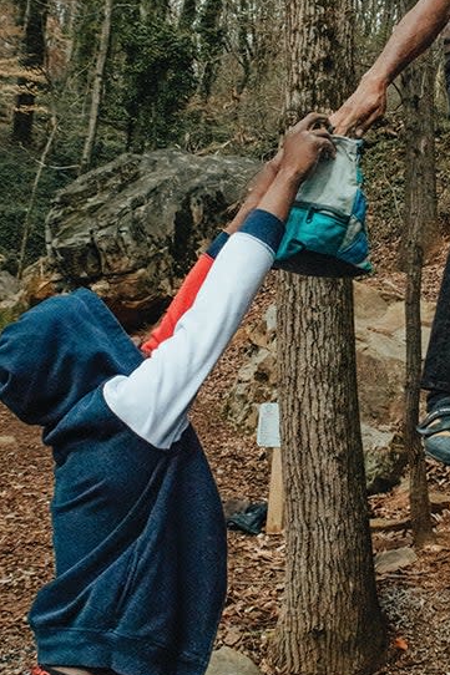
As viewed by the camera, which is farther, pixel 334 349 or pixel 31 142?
pixel 31 142

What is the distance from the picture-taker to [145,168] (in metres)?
16.8

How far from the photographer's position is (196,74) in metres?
22.0

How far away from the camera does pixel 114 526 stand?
2252 millimetres

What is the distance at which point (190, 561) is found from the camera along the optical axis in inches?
90.9

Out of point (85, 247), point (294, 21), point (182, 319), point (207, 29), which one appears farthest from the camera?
point (207, 29)

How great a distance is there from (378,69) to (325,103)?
2.02 meters

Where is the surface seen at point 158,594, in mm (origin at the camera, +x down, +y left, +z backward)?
(587, 148, -2225)

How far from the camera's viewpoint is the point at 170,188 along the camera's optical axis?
51.8 ft

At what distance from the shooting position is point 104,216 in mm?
15678

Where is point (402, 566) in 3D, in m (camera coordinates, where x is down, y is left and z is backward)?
(1.53, -1.20, -6.36)

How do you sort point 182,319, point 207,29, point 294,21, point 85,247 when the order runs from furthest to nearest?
point 207,29 > point 85,247 > point 294,21 > point 182,319

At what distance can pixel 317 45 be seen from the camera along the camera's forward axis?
15.8 ft

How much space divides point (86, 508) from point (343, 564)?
3330 mm

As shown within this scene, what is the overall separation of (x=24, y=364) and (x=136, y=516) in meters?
0.45

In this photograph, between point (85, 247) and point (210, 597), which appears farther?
point (85, 247)

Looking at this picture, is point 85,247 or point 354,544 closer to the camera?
point 354,544

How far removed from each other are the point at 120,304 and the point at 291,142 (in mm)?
12520

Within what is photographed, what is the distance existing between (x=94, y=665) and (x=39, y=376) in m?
0.67

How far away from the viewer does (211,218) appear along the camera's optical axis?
1567 centimetres

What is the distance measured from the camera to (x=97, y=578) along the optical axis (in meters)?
2.23

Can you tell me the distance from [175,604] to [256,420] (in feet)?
25.4

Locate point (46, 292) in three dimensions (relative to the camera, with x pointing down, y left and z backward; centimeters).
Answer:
(-78, 294, -1558)
